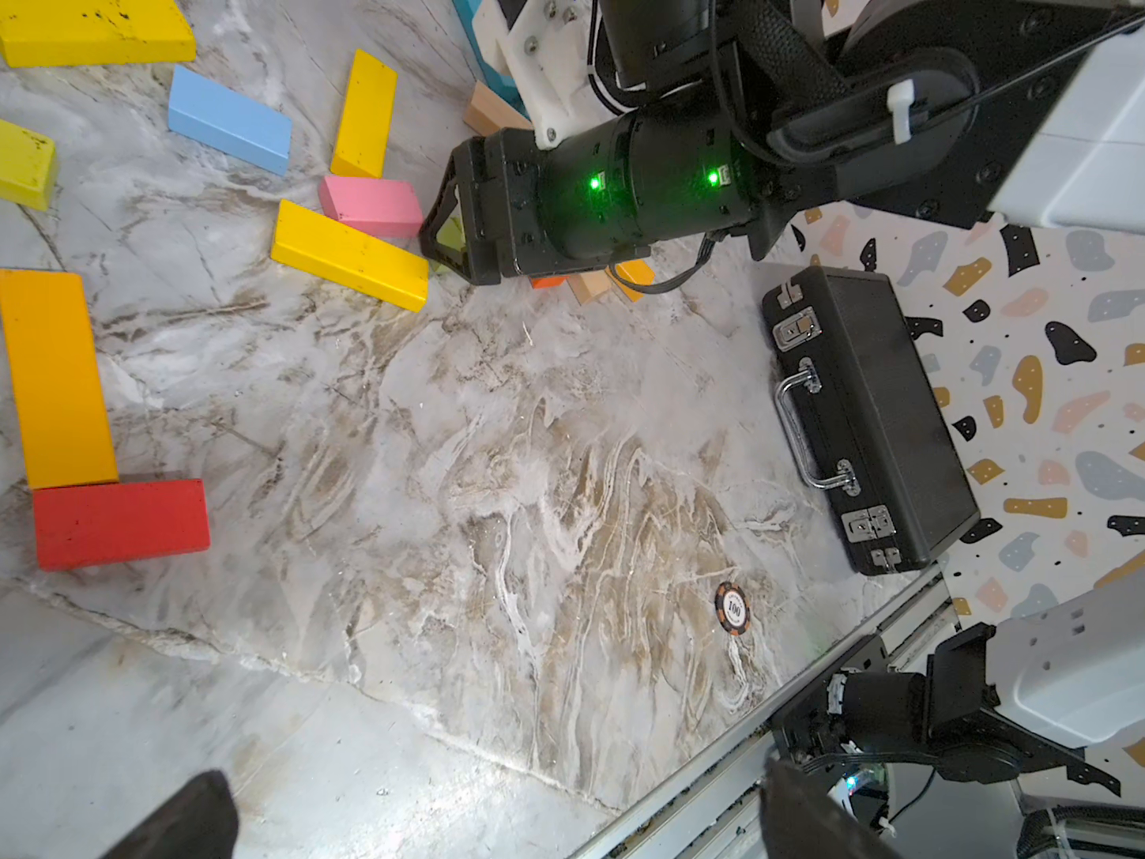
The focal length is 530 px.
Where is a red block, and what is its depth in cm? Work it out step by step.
Pixel: (119, 523)
Opposite edges: (118, 483), (125, 561)
Apparent span = √((125 − 118)² + (561 − 483)²) = 78 px
Actual span ≈ 3.2 cm
Depth = focal length × actual span / apparent span = 530 × 3.2 / 78 = 21.7 cm
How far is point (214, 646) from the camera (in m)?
0.242
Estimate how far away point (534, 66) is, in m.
0.271
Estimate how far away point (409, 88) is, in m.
0.388
